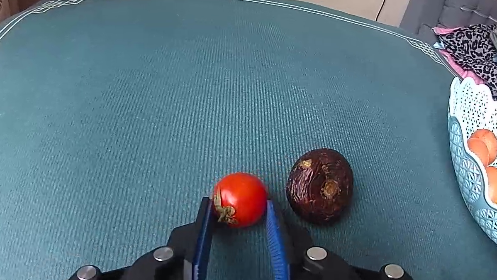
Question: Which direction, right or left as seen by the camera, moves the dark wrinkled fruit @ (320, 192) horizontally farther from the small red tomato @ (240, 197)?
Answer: right

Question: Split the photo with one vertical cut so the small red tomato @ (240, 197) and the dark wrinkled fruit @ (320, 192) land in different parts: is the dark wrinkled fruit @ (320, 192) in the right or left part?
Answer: right

